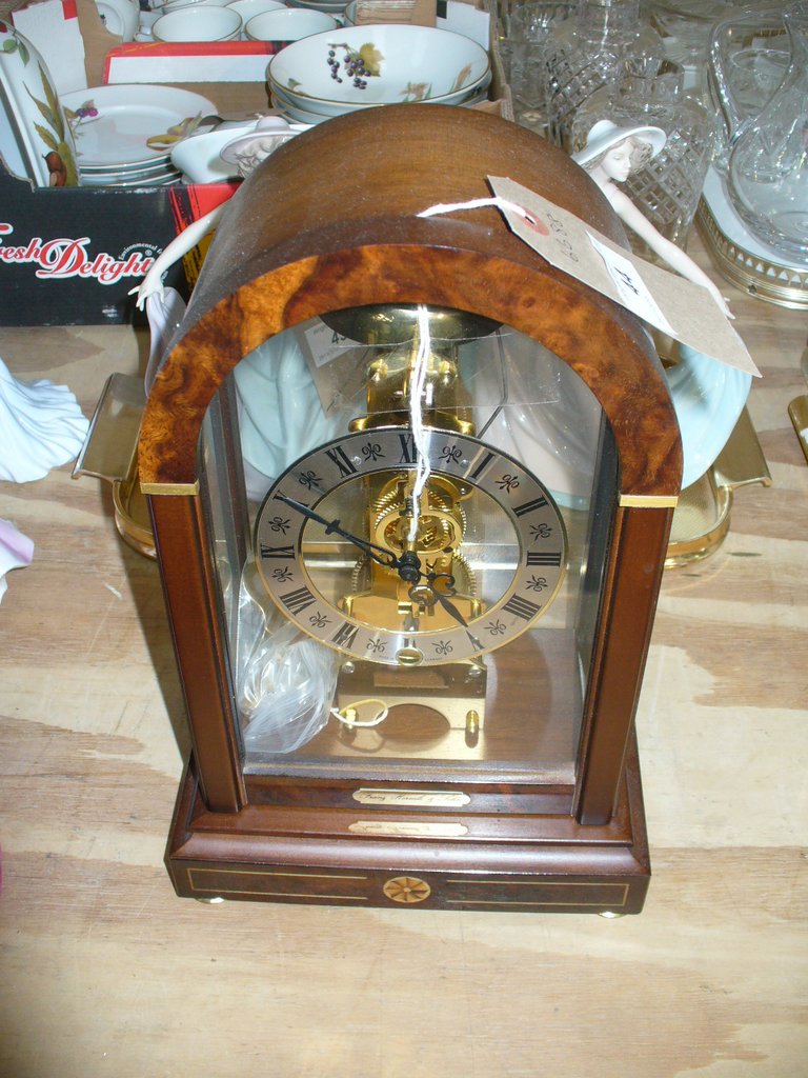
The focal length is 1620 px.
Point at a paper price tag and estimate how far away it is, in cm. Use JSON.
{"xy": [622, 275], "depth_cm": 52.8}
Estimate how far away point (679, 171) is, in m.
0.992
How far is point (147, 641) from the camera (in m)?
0.797
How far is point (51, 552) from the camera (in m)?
0.853
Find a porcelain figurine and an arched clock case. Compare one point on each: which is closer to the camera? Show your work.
Porcelain figurine: at (694, 372), depth ≈ 79.4 cm
Arched clock case: at (407, 532), depth ≈ 62.0 cm
Compare the depths: 62.0 < 79.4
Closer: arched clock case
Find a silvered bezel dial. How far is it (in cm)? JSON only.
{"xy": [397, 461], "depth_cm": 59.1}
